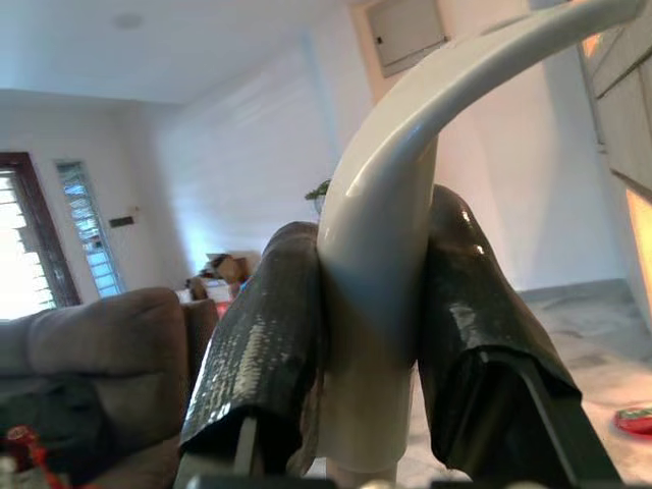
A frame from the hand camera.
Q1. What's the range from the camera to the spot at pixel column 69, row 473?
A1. roughly 87.6 centimeters

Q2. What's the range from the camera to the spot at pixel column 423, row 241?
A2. roughly 7.0 centimeters

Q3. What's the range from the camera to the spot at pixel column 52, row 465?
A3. roughly 86.1 centimeters

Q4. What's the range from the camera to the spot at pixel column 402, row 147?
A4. roughly 6.1 centimeters

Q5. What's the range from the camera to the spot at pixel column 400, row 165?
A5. roughly 6.2 centimeters

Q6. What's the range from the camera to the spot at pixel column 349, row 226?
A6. roughly 6.8 centimeters

